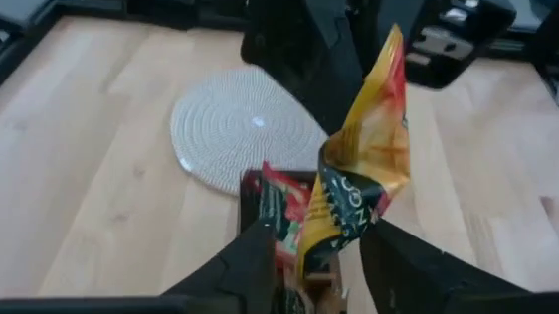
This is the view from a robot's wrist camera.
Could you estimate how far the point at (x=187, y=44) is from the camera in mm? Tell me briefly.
Around 461 mm.
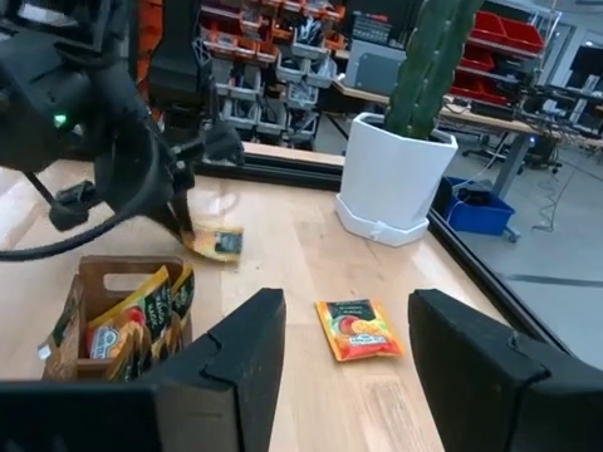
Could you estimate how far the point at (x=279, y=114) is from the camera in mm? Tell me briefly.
Around 2235 mm.
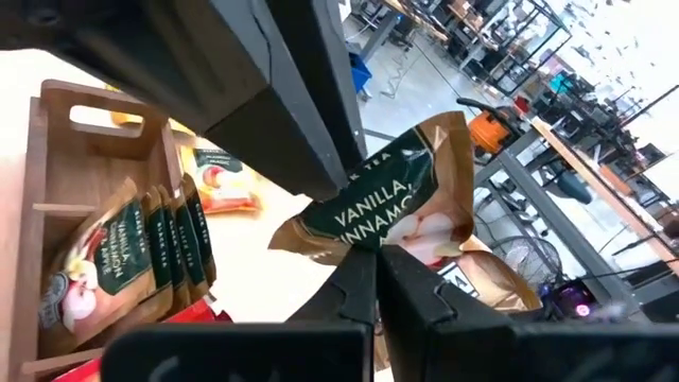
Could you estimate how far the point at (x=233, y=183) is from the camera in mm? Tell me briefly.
Around 305 mm.
